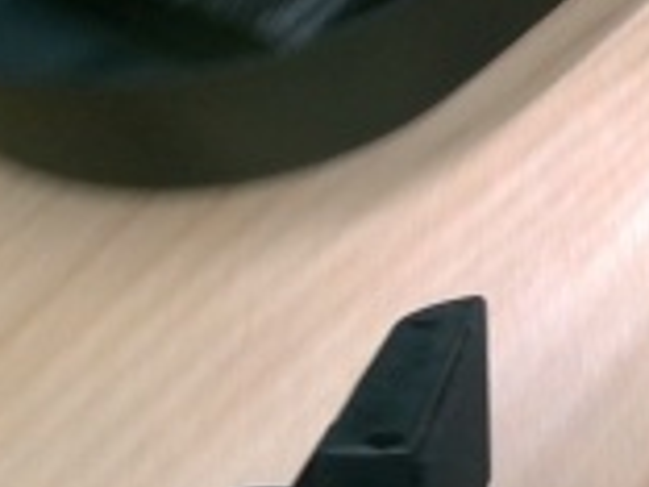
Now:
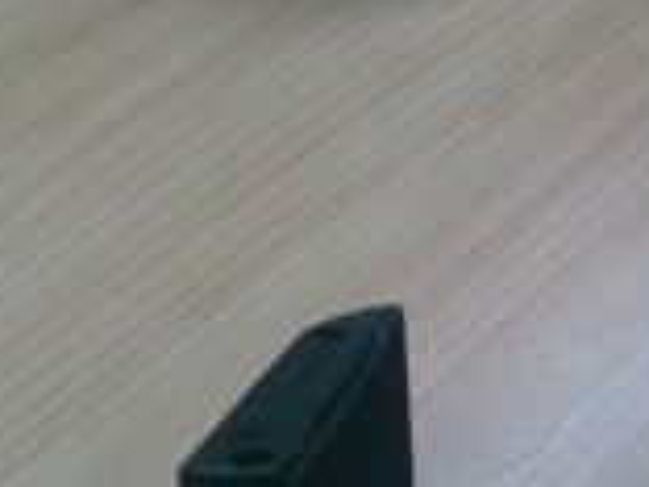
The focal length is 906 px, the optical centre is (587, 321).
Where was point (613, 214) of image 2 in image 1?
out of view
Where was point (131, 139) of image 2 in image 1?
out of view
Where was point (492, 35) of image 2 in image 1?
[365, 306]
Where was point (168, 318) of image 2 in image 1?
out of view
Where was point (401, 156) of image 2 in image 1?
out of view
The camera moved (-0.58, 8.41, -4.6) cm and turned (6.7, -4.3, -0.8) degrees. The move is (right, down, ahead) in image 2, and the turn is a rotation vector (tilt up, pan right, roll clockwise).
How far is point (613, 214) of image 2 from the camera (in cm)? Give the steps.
Same point in image 1: out of view, so can't triangulate
Depth by eye: about 17.6 cm
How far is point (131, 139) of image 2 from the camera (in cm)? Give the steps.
Same point in image 1: out of view, so can't triangulate
Depth by eye: about 19.8 cm
